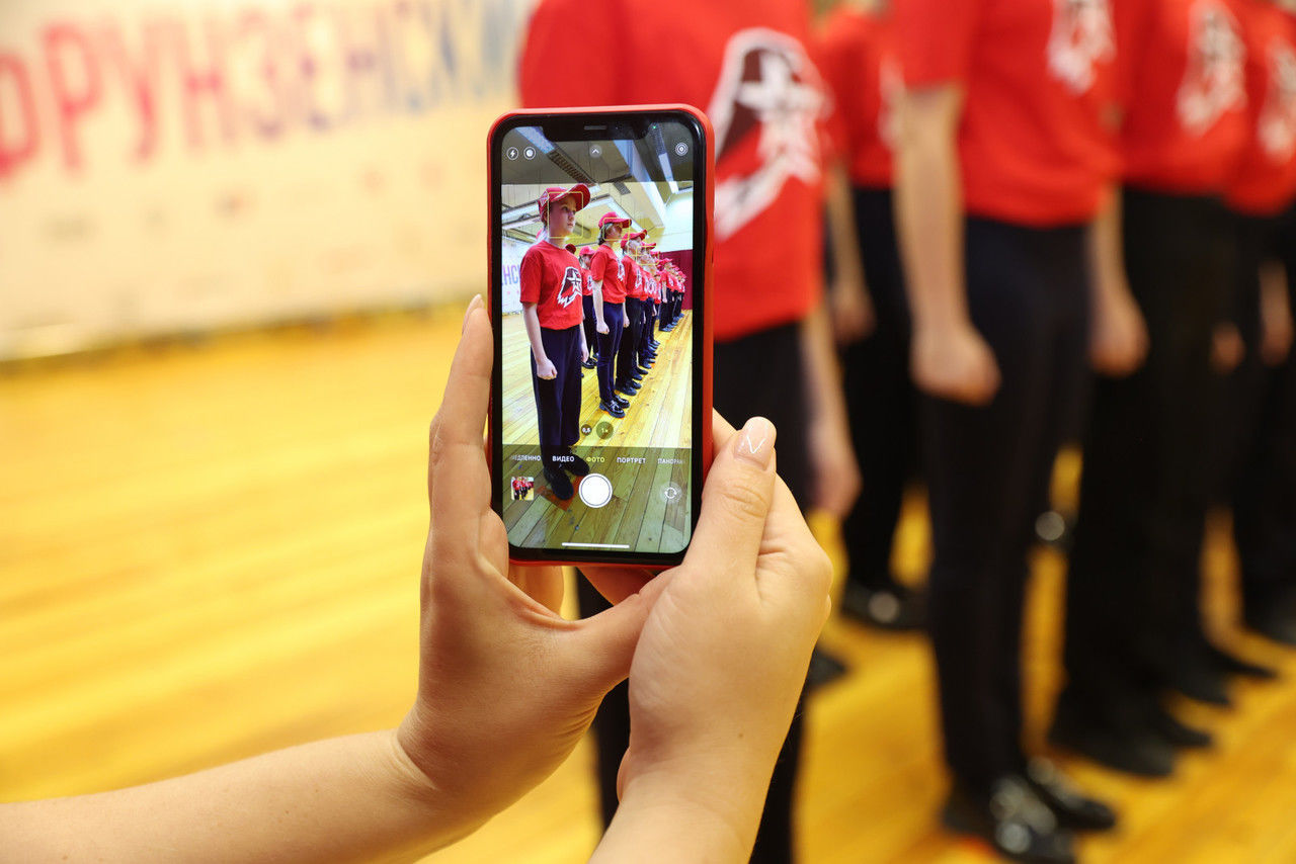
As the crow flies, the red phone case @ column 708, row 271 to the smartphone @ column 600, row 331 is 4.1 centimetres.
The depth at the smartphone @ column 600, row 331 is 48.6 centimetres.
Relative to the camera, the red phone case @ column 708, row 271 sits at a depth of 48.5 centimetres.
The distance between the lens and point column 649, row 226 is 48.3 centimetres.
distance from point column 562, row 327 to point column 521, row 722 is roughly 13.2 centimetres
The z-distance from the camera to point column 812, row 594 is 47.6 centimetres.
The range from the camera to point column 521, row 722 is 48.9 centimetres.
